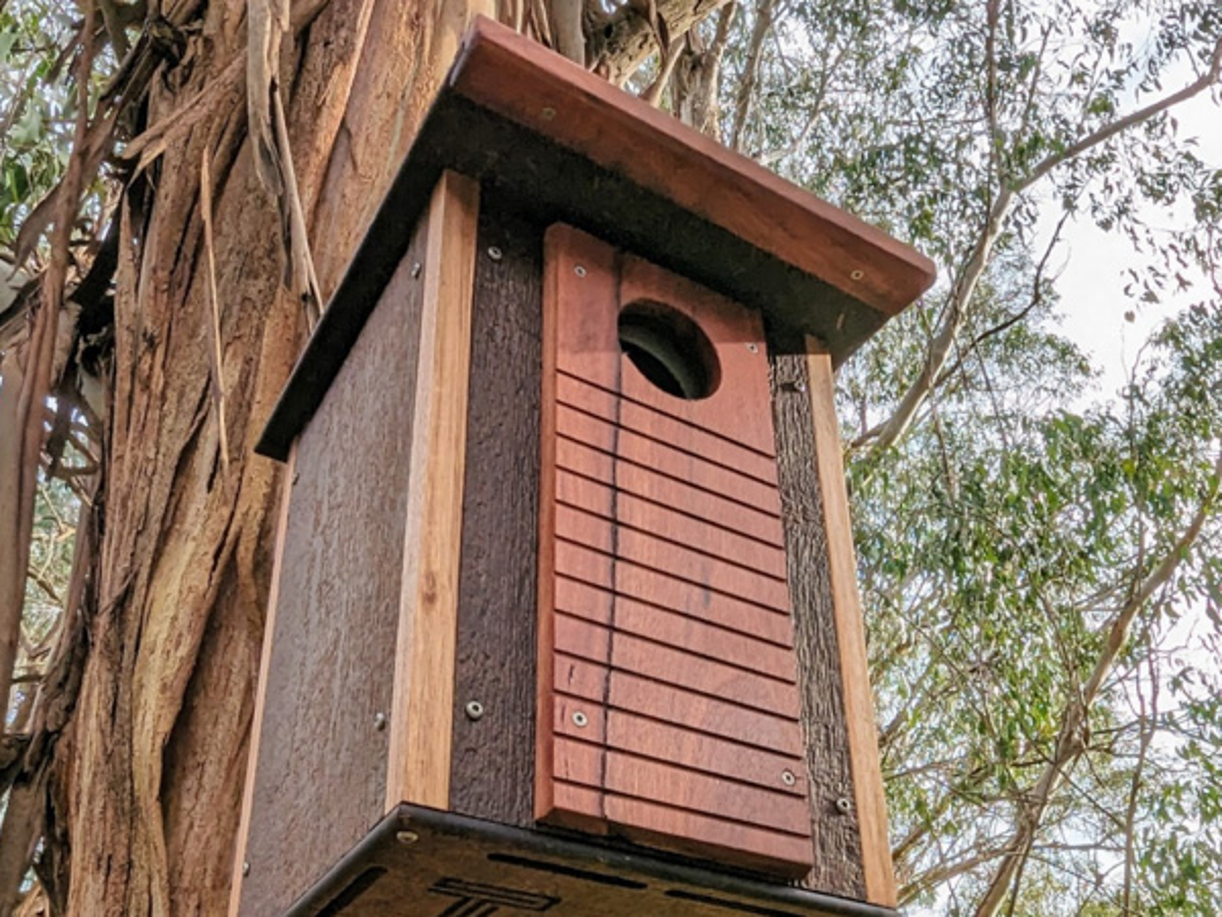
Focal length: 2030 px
the sloped wooden roof or the vertical wooden batten at (434, 502) farther away: The sloped wooden roof
sensor-to-grooved front panel at (664, 569) distance: 1.09 m
depth to the circular entry hole: 1.25 m
point (675, 237) distance to camera: 1.23 m
true distance the circular entry hole at (669, 349) to the sloped wooden roof at (618, 202): 0.10 m
